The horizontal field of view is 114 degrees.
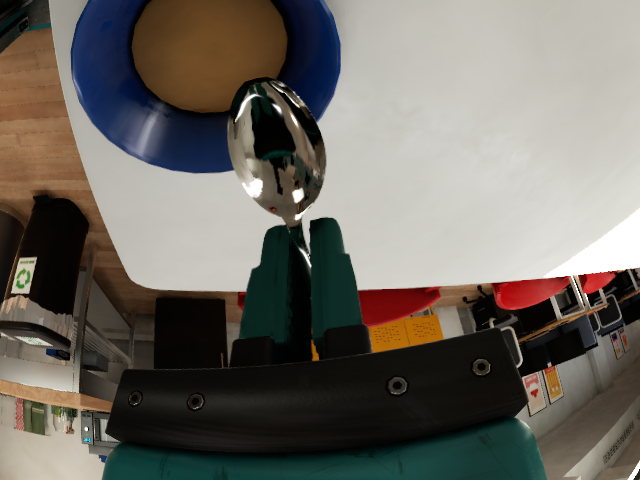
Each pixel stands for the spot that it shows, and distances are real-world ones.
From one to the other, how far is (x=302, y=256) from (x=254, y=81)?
0.199 feet

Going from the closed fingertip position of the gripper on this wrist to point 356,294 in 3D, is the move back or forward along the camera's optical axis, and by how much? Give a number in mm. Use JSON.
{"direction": "back", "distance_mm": 44}

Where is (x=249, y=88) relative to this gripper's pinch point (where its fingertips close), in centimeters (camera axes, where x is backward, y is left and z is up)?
(5.0, 1.6, 4.9)

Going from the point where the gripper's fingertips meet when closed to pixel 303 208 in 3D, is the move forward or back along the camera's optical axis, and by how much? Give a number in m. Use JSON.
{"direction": "back", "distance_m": 0.028}

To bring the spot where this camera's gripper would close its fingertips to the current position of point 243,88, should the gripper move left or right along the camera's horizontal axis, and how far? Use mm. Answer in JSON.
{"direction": "left", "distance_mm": 17}

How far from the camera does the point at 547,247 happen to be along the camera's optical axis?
1.940 feet

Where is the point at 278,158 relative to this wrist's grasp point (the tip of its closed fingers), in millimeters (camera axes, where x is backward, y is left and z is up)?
(31, 9, 33)

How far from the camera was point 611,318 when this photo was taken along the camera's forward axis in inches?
141.17

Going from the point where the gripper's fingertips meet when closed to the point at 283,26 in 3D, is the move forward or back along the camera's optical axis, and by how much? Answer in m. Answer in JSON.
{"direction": "forward", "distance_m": 0.024}

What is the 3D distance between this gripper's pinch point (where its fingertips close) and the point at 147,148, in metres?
0.13

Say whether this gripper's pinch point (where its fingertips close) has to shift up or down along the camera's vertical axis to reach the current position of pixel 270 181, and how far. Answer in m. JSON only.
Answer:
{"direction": "up", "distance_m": 0.026}

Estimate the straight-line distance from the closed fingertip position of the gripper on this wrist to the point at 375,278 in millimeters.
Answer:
446

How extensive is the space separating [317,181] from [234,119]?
1.26 inches

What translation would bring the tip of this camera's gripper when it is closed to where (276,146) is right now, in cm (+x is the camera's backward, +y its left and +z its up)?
(3.3, 1.0, 3.7)

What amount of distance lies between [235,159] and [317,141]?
26 millimetres

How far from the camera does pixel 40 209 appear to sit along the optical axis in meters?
1.14

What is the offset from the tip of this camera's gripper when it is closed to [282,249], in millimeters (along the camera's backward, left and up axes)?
(23, 9, 4)

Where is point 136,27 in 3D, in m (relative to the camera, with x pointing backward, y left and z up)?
(-0.133, 0.104, 0.120)

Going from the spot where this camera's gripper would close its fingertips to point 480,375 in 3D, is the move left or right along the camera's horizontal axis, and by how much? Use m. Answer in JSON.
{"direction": "right", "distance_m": 0.036}

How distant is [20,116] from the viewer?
780 mm
